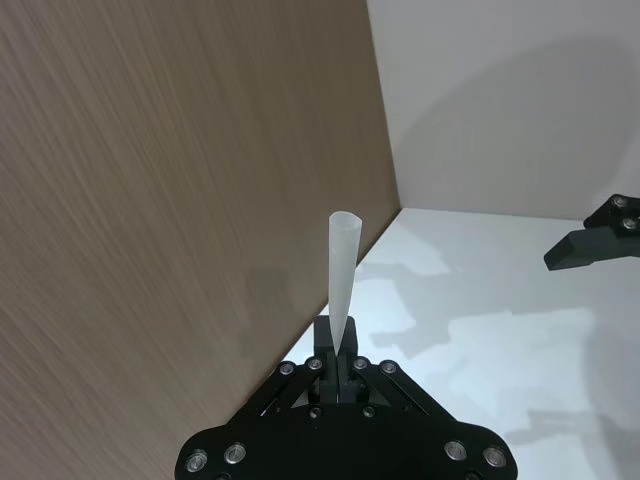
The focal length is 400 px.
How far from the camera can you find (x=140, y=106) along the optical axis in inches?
12.49

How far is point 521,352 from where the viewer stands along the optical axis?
1.392 feet

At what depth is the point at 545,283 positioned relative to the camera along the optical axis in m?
0.504

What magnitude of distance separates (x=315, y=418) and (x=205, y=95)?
325mm

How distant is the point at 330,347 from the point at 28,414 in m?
0.256

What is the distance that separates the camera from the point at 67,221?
0.283 meters

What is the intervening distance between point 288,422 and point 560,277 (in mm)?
499

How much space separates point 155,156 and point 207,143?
58mm

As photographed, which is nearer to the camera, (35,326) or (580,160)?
(35,326)

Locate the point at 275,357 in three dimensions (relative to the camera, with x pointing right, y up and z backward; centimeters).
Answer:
(-5.6, -14.8, -50.3)

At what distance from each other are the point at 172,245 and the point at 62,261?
0.092 m

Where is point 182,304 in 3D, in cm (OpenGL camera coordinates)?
(-13.1, -6.0, -37.6)

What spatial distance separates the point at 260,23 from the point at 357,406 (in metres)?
0.404

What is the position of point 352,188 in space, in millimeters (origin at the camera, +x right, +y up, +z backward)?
(51, 82, -606)

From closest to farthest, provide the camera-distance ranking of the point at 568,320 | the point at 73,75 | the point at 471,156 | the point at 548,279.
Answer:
the point at 73,75 < the point at 568,320 < the point at 548,279 < the point at 471,156

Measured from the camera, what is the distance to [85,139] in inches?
11.28

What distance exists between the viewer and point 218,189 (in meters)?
0.395

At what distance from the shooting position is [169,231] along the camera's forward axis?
13.96 inches

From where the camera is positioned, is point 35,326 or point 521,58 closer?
point 35,326

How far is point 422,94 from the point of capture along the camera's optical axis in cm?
60.7

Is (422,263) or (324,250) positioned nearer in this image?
(324,250)

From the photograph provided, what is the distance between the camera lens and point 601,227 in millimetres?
148

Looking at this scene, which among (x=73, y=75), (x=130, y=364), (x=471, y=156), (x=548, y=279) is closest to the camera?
(x=73, y=75)
